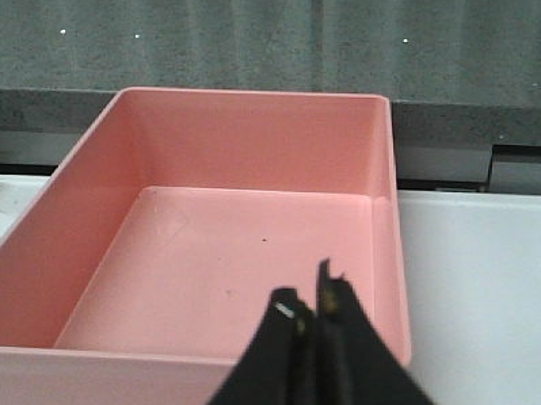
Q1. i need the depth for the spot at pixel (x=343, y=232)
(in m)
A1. 0.575 metres

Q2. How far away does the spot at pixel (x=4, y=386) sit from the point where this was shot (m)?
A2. 0.352 metres

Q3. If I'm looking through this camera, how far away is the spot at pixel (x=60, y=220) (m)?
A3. 0.477 metres

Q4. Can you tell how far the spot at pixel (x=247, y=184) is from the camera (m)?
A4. 0.630 metres

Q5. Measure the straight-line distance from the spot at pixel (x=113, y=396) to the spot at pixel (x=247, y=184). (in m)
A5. 0.309 metres

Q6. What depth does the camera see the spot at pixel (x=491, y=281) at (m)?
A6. 0.522 metres

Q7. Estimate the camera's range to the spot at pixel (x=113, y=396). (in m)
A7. 0.347 metres

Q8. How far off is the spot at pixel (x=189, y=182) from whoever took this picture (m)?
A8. 0.635 metres

